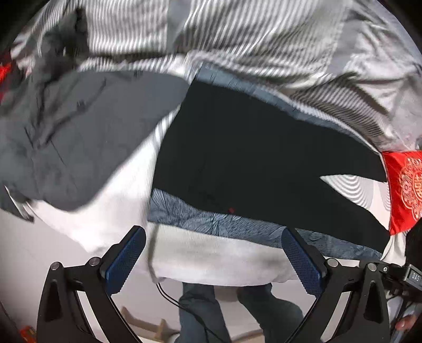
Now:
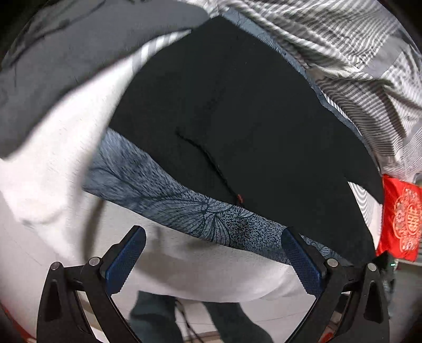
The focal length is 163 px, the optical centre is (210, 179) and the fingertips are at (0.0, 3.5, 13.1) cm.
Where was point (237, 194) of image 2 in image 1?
[229, 208]
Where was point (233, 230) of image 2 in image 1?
[229, 228]
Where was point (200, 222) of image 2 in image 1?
[210, 226]
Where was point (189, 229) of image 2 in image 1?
[205, 231]
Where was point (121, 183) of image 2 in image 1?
[168, 215]
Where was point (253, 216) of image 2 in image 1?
[240, 219]
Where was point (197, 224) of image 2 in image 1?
[208, 228]
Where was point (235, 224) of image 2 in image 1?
[230, 225]
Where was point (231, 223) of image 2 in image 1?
[228, 224]
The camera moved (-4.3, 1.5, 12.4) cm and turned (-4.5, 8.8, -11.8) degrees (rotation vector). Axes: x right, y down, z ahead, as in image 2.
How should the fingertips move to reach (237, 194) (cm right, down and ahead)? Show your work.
Same point in image 1: (229, 208)
Lens distortion: small
Corrected for the turn = (229, 208) rotated by (4.5, -8.8, 11.8) degrees = (199, 196)
Parallax in x = 199 − 237 = -38 px
Pixels from centre = 199 − 210 = -11 px
Depth = (focal length × move right − pixels from centre × move ahead) ÷ parallax = (163 × (-4.3) − (-11) × 12.4) ÷ (-38) = (-700.9 − (-136.4)) ÷ (-38) = -564.5 ÷ (-38) = 14.9 cm
Right of the camera = (x − centre x) × depth ÷ focal length = (237 − 210) × 14.9 ÷ 163 = 2.5 cm
Down from the camera = (y − centre y) × depth ÷ focal length = (194 − 179) × 14.9 ÷ 163 = 1.4 cm
From the fingertips = (right, down, depth) − fingertips = (2.5, 1.4, 14.9) − (0.0, 3.5, 13.1) = (2.5, -2.1, 1.8) cm
Between the fingers? no
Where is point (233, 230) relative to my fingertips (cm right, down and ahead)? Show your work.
Same point in image 1: (229, 228)
Lens distortion: small
Corrected for the turn = (229, 228) rotated by (4.5, -8.8, 11.8) degrees = (195, 215)
Parallax in x = 195 − 233 = -38 px
Pixels from centre = 195 − 210 = -15 px
Depth = (focal length × move right − pixels from centre × move ahead) ÷ parallax = (163 × (-4.3) − (-15) × 12.4) ÷ (-38) = (-700.9 − (-186)) ÷ (-38) = -514.9 ÷ (-38) = 13.5 cm
Right of the camera ≈ 1.9 cm
Down from the camera ≈ 4.5 cm
From the fingertips = (right, down, depth) − fingertips = (1.9, 4.5, 13.5) − (0.0, 3.5, 13.1) = (1.9, 1.0, 0.4) cm
Between the fingers? maybe
